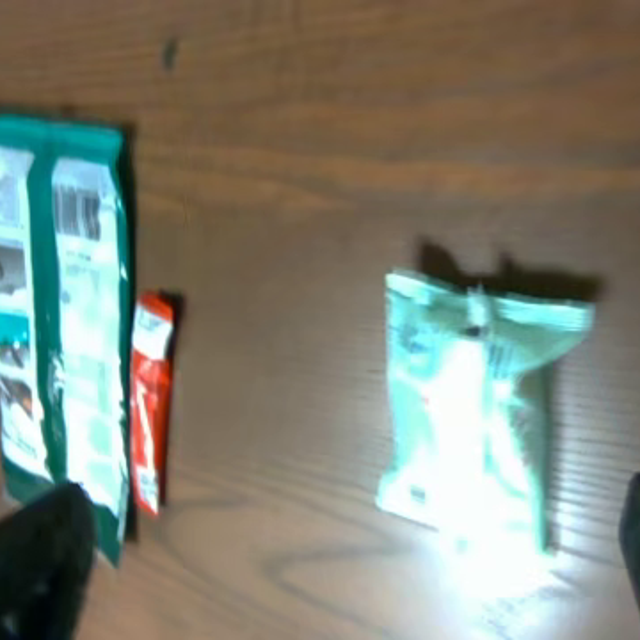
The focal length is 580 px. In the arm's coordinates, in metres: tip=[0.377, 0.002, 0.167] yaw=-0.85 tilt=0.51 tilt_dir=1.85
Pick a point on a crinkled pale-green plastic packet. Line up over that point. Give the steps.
Crinkled pale-green plastic packet: at (479, 344)
Spot straight below the gripper: (524, 332)
Error right in the image ≈ -0.017 m
Error up in the image ≈ -0.005 m
Image right, in the arm's axes = (cos(yaw), sin(yaw)) = (cos(-0.85), sin(-0.85)) = (0.660, -0.751)
Image up, in the arm's axes = (-sin(yaw), cos(yaw)) = (0.751, 0.660)
Move = error right × image right + error up × image up = -0.017 × (0.660, -0.751) + (-0.005) × (0.751, 0.660) = (-0.015, 0.009) m
New position = tip + move = (0.377, 0.002) + (-0.015, 0.009) = (0.362, 0.011) m
Length of the move = √((-0.015)² + 0.009²) = 0.017 m
Already lined up (within 0.02 m)? 0.017 < 0.02, so yes
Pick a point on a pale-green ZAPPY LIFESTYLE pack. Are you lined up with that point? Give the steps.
Pale-green ZAPPY LIFESTYLE pack: at (52, 203)
Spot straight below the gripper: (524, 332)
Error right in the image ≈ -0.289 m
Error up in the image ≈ 0.046 m
Image right, in the arm's axes = (cos(yaw), sin(yaw)) = (cos(-0.85), sin(-0.85)) = (0.660, -0.751)
Image up, in the arm's axes = (-sin(yaw), cos(yaw)) = (0.751, 0.660)
Move = error right × image right + error up × image up = -0.289 × (0.660, -0.751) + 0.046 × (0.751, 0.660) = (-0.156, 0.247) m
New position = tip + move = (0.377, 0.002) + (-0.156, 0.247) = (0.221, 0.249) m
Length of the move = √((-0.156)² + 0.247²) = 0.292 m
Lined up (within 0.02 m)? 0.292 ≥ 0.02, so no
